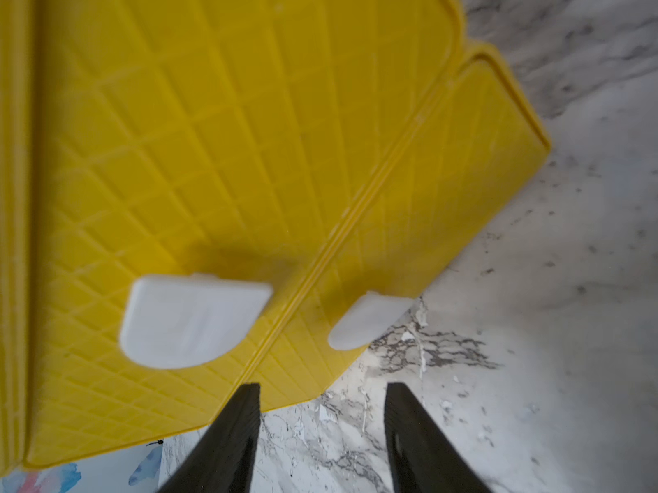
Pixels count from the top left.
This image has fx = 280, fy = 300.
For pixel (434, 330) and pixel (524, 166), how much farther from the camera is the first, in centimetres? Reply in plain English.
The gap is 3.5cm.
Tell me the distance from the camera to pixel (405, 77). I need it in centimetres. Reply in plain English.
Somewhere near 6.3cm.
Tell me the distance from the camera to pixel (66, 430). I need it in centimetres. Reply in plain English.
Pixel (66, 430) sits about 9.4cm away.
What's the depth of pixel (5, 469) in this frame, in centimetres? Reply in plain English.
It's 9.0cm away.
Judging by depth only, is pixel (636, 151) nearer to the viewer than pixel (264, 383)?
yep
